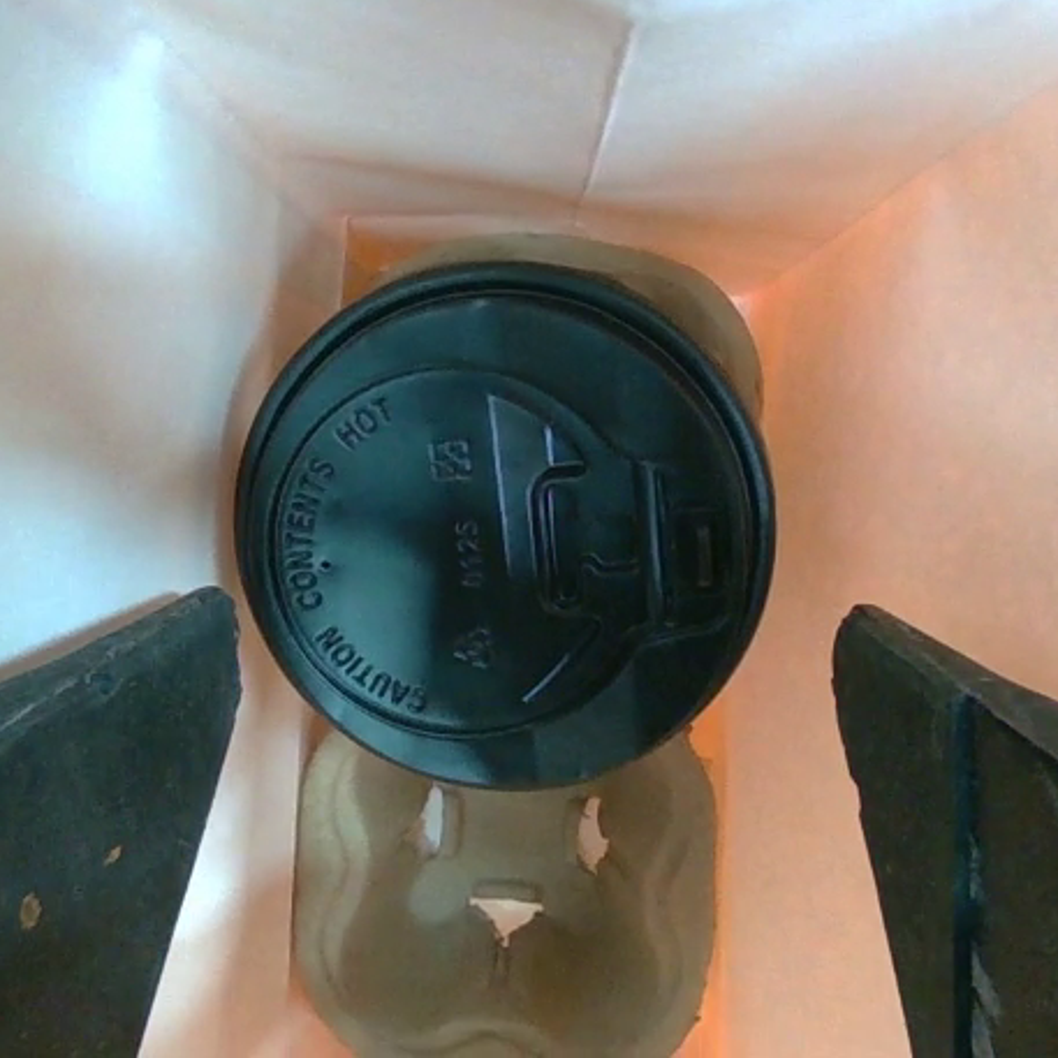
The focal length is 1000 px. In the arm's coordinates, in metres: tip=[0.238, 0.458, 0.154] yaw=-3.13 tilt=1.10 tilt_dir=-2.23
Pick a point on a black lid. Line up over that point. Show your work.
Black lid: pixel (505, 491)
Going straight down, the gripper lands at: (438, 598)
Gap right in the picture: about 0.007 m
Gap up in the picture: about 0.017 m
Picture right, in the arm's axes = (cos(yaw), sin(yaw)) = (cos(-3.13), sin(-3.13)) = (-1.000, -0.012)
Picture up, in the arm's axes = (-sin(yaw), cos(yaw)) = (0.012, -1.000)
Move = gap right * picture right + gap up * picture up = 0.007 * (-1.000, -0.012) + 0.017 * (0.012, -1.000) = (-0.007, -0.017) m
Goal = tip + move = (0.238, 0.458) + (-0.007, -0.017) = (0.231, 0.441) m
Distance to move = sqrt((-0.007)^2 + (-0.017)^2) = 0.018 m
Lined up to begin with (within 0.02 m)? 0.018 < 0.02, so yes
